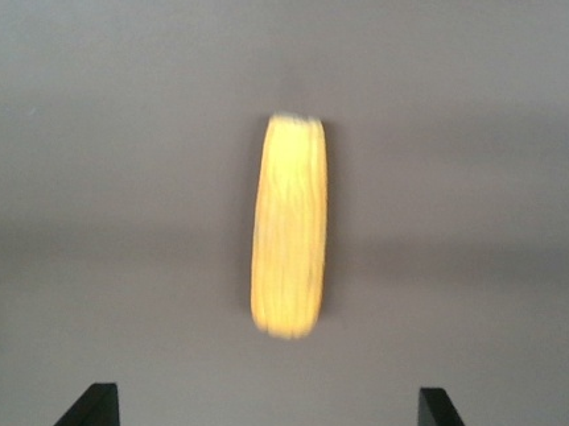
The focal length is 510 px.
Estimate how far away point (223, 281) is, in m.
0.40
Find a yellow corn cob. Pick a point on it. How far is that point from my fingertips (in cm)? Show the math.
Where the fingertips would meet: pixel (273, 398), depth ≈ 16.4 cm
Yellow corn cob: pixel (291, 218), depth ≈ 33.2 cm
Ahead = object depth - fingertip depth = 33.2 - 16.4 = 16.8 cm
Right of the fingertips ≈ 0.0 cm
Down from the fingertips ≈ -5.6 cm
Distance = √(ahead² + right² + down²) = √(16.8² + 0.0² + (-5.6)²) = 17.7 cm
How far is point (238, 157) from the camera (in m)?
0.36
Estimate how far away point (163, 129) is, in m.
0.36
